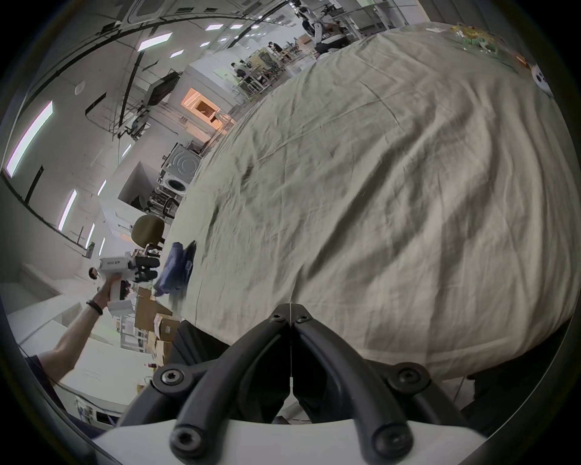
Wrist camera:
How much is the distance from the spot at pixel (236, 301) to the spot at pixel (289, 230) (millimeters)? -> 130 millimeters
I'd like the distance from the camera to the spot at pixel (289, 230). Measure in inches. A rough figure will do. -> 8 inches
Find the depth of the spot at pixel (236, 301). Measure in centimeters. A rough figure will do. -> 23 centimeters
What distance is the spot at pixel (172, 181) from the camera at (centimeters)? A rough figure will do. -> 229 centimeters
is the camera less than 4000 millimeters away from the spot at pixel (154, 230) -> Yes
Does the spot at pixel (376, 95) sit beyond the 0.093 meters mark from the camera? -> Yes
